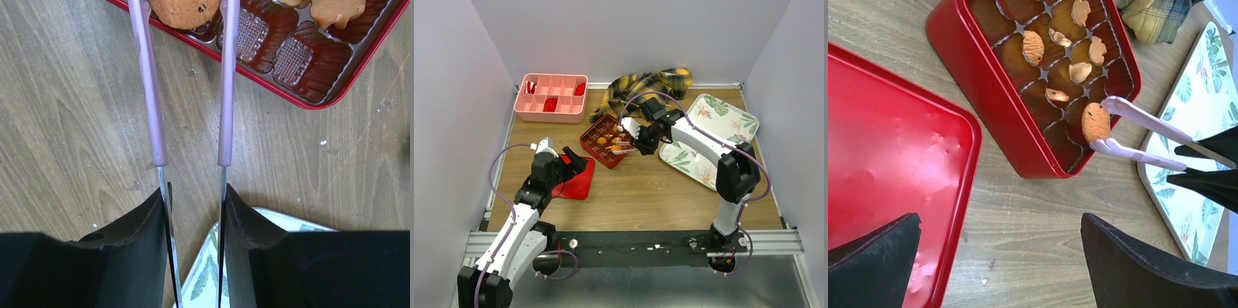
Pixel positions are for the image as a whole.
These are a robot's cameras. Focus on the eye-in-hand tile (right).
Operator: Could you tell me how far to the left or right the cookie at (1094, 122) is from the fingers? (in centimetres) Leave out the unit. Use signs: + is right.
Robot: 8.2
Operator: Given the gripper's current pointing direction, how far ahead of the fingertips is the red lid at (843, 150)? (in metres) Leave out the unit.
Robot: 0.071
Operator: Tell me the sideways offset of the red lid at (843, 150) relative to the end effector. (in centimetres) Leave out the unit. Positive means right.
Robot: -11.4
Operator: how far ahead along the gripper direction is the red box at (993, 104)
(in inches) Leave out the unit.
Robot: 5.3
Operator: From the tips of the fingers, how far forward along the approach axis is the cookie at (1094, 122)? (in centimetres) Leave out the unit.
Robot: 12.9
